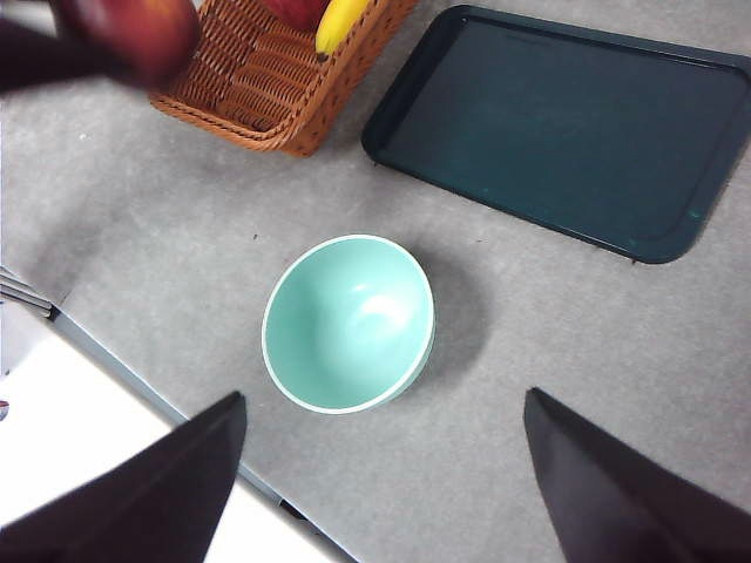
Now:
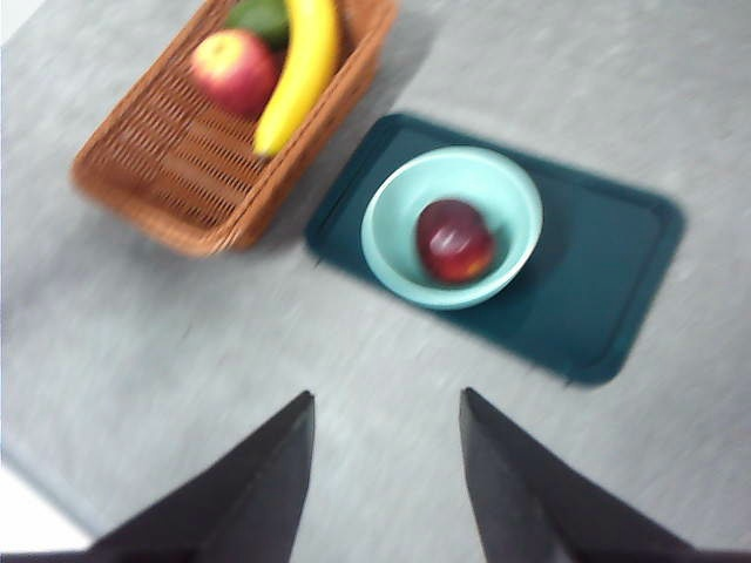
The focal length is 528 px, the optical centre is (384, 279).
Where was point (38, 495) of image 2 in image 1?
[127, 383]
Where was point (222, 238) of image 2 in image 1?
[280, 136]
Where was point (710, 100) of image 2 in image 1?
out of view
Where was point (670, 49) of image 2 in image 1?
out of view
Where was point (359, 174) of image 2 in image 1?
[417, 72]
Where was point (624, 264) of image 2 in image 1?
[704, 133]
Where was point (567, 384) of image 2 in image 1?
[635, 258]
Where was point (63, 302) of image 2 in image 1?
[146, 216]
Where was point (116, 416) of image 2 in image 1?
[194, 312]
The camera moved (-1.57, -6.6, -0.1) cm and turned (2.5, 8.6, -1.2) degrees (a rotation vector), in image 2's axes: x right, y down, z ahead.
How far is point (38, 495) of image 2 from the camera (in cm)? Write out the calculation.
Match in image 1: (127, 383)
Lens distortion: small
Corrected for the turn = (127, 383) rotated by (-2.5, -8.6, 1.2) degrees = (14, 411)
Shift in y = 411 - 495 = -84 px
Pixels from centre = 411 - 279 = 132 px
Depth = (focal length × move down - pixels from centre × move ahead) / shift = (528 × (-6.6) - 132 × (-0.1)) / (-84) = (-3484.8 - (-13.2)) / (-84) = -3471.6 / (-84) = 41.3 cm
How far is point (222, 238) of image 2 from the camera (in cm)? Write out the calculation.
Match in image 1: (280, 136)
Lens distortion: small
Corrected for the turn = (280, 136) rotated by (-2.5, -8.6, 1.2) degrees = (199, 152)
Shift in y = 152 - 238 = -86 px
Pixels from centre = 152 - 279 = -127 px
Depth = (focal length × move down - pixels from centre × move ahead) / shift = (528 × (-6.6) - (-127) × (-0.1)) / (-86) = (-3484.8 - 12.7) / (-86) = -3497.5 / (-86) = 40.7 cm
